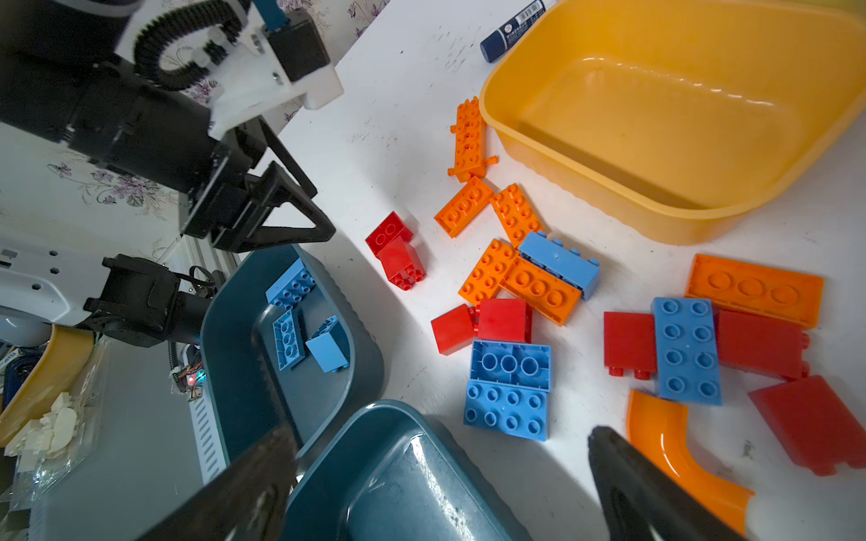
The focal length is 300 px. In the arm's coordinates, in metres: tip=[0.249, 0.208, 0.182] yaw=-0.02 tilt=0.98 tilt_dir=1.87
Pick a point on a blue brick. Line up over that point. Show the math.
Blue brick: at (687, 354)
Where the gripper would land: (526, 427)
Offset right in the picture ≈ 0.109 m
Offset up in the picture ≈ 0.040 m
Picture right, in the arm's axes = (cos(yaw), sin(yaw)) = (cos(-0.02), sin(-0.02)) = (1.000, -0.020)
Picture up, in the arm's axes = (-sin(yaw), cos(yaw)) = (0.020, 1.000)
Move = offset right · picture right + offset up · picture up = 0.109 · (1.000, -0.020) + 0.040 · (0.020, 1.000) = (0.110, 0.038) m
Target = tip + move = (0.249, 0.208) + (0.110, 0.038) = (0.359, 0.246) m
Distance to move = √(0.110² + 0.038²) = 0.116 m
Already lined up (within 0.02 m)? 0.116 ≥ 0.02, so no
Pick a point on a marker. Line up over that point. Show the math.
Marker: at (509, 32)
Where the gripper would land: (526, 427)
Offset right in the picture ≈ 0.035 m, after correcting for the viewing angle (in raw pixels, the point is left of the landing spot)
Offset up in the picture ≈ 0.421 m
Picture right, in the arm's axes = (cos(yaw), sin(yaw)) = (cos(-0.02), sin(-0.02)) = (1.000, -0.020)
Picture up, in the arm's axes = (-sin(yaw), cos(yaw)) = (0.020, 1.000)
Move = offset right · picture right + offset up · picture up = 0.035 · (1.000, -0.020) + 0.421 · (0.020, 1.000) = (0.043, 0.420) m
Target = tip + move = (0.249, 0.208) + (0.043, 0.420) = (0.292, 0.628) m
Distance to move = √(0.043² + 0.420²) = 0.422 m
Already lined up (within 0.02 m)? 0.422 ≥ 0.02, so no
